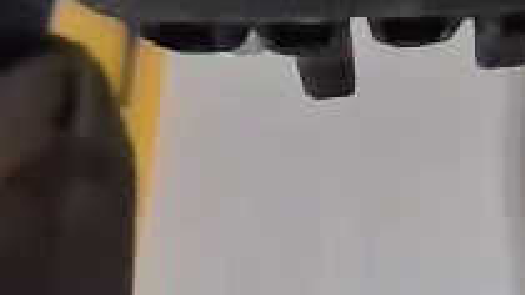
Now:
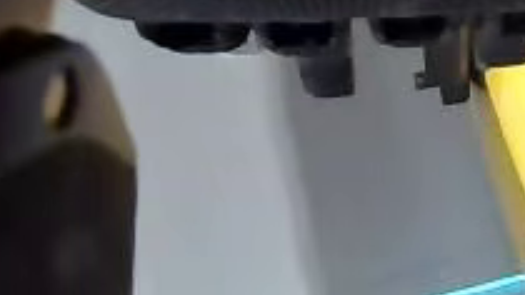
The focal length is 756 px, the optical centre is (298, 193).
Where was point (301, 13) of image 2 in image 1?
on the gripper
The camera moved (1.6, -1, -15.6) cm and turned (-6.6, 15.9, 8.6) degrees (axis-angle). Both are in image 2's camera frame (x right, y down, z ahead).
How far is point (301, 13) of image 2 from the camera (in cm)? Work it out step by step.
Match in image 1: it moves with the camera, so can't triangulate
Depth ≈ 8.0 cm
